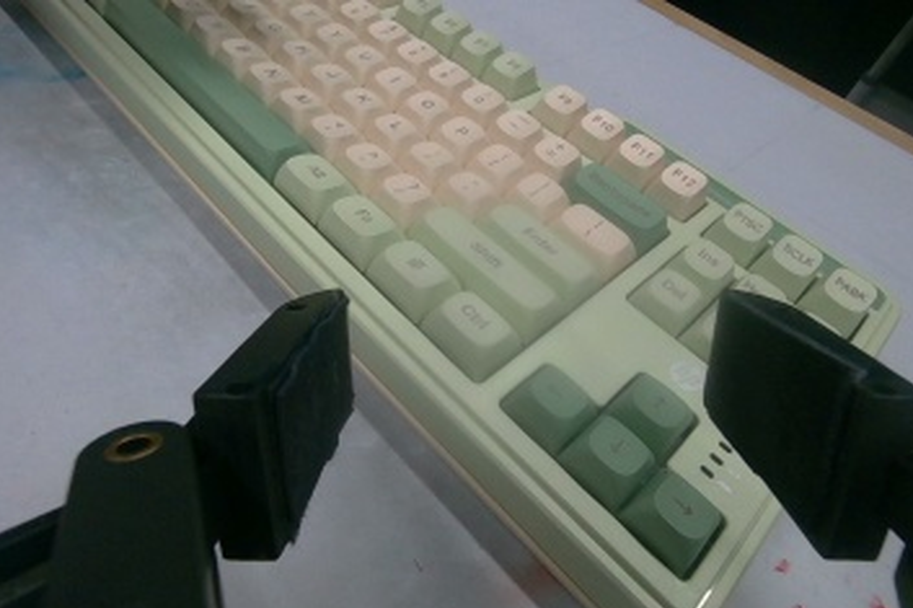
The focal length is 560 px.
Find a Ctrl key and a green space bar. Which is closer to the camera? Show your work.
Ctrl key: at (464, 327), depth ≈ 14.6 cm
Green space bar: at (252, 128), depth ≈ 18.0 cm
Depths: 14.6 < 18.0
Answer: Ctrl key
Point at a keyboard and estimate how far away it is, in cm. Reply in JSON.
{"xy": [422, 177], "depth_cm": 18.6}
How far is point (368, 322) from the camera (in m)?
0.152
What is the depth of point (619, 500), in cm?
12.8
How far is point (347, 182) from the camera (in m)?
0.175
